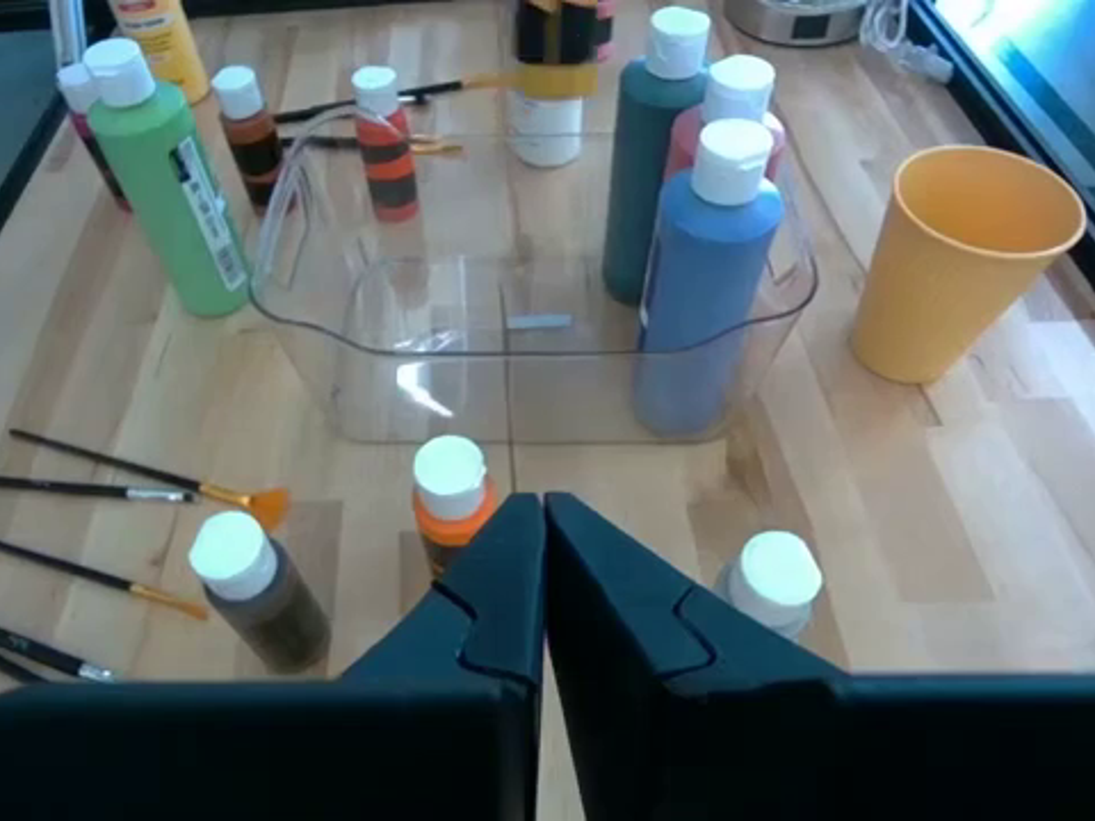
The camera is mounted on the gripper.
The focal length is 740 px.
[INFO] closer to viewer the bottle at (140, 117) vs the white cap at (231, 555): white cap
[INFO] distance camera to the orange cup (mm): 373
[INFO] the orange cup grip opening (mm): 78
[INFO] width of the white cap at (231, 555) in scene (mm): 32
